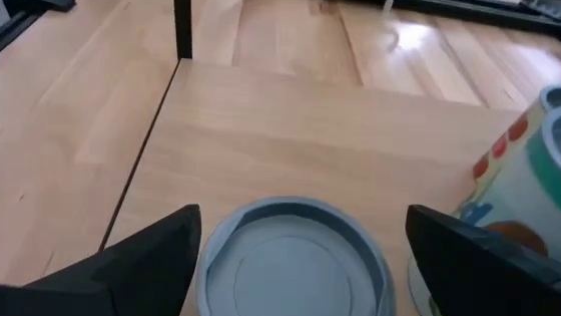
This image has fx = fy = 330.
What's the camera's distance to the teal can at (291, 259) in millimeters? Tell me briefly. It's 112 millimeters away.
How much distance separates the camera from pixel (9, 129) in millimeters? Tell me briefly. Its depth is about 214 millimeters.
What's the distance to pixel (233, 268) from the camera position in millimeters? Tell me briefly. Around 107 millimeters.
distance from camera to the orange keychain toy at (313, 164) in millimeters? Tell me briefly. I can't spot any orange keychain toy.
